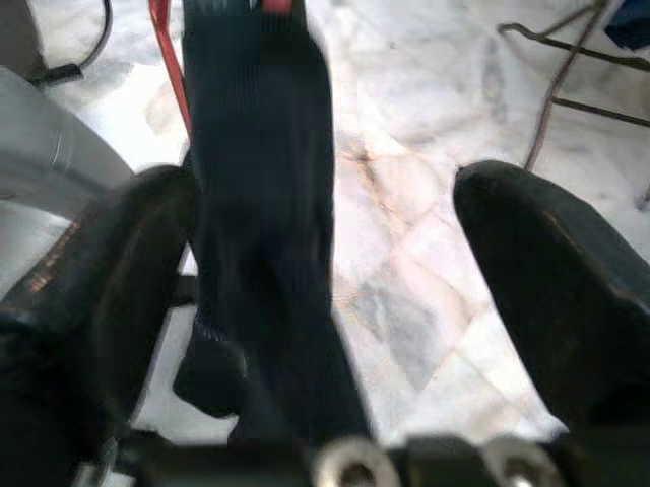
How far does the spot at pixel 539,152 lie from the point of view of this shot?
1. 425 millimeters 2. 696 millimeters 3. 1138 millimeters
3
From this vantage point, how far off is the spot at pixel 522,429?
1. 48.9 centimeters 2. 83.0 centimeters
2
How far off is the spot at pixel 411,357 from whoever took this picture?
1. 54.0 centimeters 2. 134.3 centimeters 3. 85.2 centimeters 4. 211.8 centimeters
3
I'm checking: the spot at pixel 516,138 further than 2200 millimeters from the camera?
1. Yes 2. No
2
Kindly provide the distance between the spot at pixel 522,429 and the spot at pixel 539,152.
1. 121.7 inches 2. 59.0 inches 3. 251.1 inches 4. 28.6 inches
4
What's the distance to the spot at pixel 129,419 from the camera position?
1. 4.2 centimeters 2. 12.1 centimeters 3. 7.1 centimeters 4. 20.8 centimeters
3
